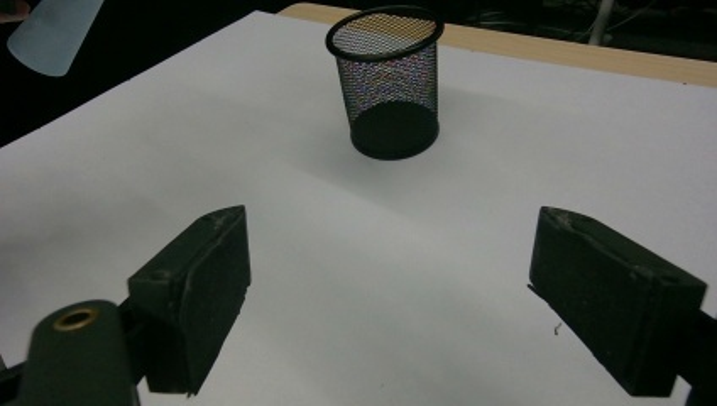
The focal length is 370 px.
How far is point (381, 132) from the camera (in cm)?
30.5
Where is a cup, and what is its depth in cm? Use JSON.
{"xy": [381, 39], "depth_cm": 32.0}
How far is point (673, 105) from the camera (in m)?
0.312
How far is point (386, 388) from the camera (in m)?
0.202
